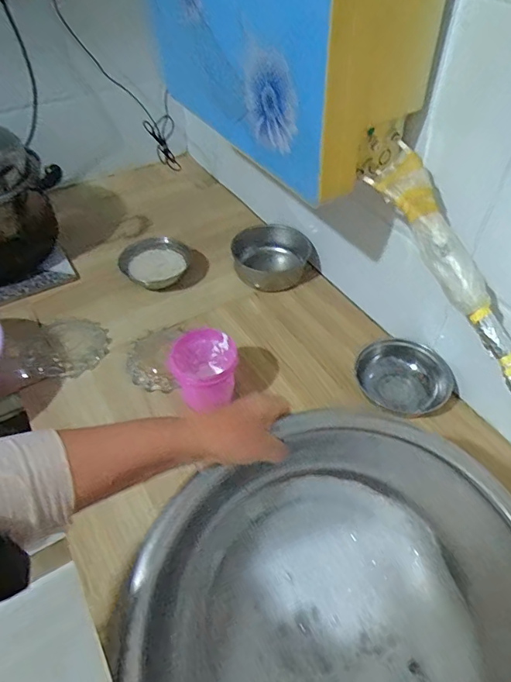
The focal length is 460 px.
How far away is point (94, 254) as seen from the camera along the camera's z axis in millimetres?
973

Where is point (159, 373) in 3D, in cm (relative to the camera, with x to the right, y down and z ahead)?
(-15.5, 5.2, 74.2)

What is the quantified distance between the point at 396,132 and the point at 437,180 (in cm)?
8.3

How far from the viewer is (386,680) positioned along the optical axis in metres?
0.448

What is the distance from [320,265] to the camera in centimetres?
89.9

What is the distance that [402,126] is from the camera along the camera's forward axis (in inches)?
23.12

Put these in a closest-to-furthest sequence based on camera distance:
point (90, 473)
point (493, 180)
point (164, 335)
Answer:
point (90, 473), point (493, 180), point (164, 335)

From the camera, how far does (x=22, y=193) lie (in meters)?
0.798

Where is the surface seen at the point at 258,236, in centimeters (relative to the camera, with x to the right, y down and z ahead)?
(0.6, -21.3, 94.6)

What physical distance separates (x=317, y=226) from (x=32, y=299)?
574mm

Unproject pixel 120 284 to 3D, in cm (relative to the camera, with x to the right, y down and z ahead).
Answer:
(-26.0, -11.0, 89.1)

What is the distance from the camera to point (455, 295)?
524 mm

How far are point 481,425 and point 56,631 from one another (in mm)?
1040

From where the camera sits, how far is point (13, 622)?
1.063 meters

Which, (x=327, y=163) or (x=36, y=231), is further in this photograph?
(x=36, y=231)

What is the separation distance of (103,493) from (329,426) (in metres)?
0.211

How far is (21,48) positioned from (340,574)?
95.4cm

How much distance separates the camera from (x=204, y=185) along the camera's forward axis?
120.2cm

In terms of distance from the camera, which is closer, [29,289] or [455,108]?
[455,108]

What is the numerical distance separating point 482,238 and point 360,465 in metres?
0.316

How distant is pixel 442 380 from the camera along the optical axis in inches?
26.78

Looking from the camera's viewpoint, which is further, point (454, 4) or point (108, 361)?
point (108, 361)

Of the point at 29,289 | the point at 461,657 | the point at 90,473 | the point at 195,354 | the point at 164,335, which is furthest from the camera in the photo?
the point at 29,289
